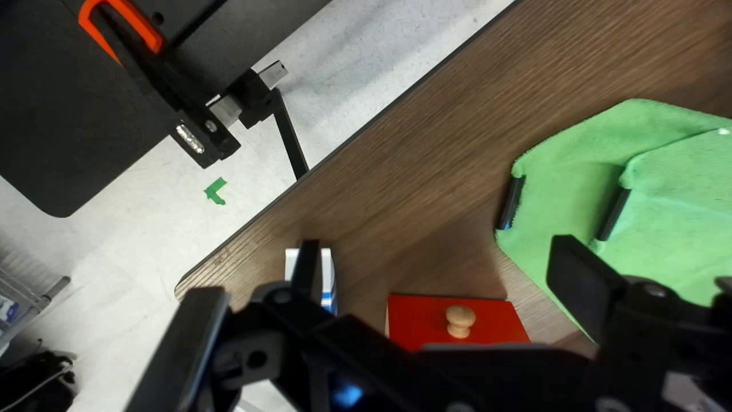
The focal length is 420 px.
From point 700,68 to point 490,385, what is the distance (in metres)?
0.330

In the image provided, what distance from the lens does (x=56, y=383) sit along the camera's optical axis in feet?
4.762

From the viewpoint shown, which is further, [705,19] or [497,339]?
[497,339]

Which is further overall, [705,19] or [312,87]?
[312,87]

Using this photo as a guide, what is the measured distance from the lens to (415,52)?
1020 mm

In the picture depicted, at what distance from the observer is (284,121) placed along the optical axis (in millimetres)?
985

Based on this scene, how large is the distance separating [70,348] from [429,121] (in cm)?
165.7

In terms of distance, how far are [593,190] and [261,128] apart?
2.985 ft

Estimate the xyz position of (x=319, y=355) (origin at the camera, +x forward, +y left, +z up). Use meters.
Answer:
(0.090, 0.010, -0.032)

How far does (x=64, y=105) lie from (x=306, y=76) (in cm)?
80.7

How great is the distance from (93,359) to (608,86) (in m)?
1.748

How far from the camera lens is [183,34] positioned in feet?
0.861

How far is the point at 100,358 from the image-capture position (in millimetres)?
1479

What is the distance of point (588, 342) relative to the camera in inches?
16.35

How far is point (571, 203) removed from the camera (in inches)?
13.69

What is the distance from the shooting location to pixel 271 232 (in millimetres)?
376

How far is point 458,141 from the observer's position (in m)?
0.330

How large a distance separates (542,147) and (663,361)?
10.50 inches

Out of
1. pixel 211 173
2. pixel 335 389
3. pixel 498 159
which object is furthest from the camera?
pixel 211 173

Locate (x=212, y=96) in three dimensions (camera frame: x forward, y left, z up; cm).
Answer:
(27.9, 10.2, 7.4)

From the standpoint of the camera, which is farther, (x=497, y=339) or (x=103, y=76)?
(x=497, y=339)

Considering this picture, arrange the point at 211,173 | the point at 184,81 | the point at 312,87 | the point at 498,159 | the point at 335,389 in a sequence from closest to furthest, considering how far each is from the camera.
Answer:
the point at 335,389 < the point at 184,81 < the point at 498,159 < the point at 312,87 < the point at 211,173

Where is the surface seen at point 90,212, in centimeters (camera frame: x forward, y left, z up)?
(121.5, 79.9, -1.3)
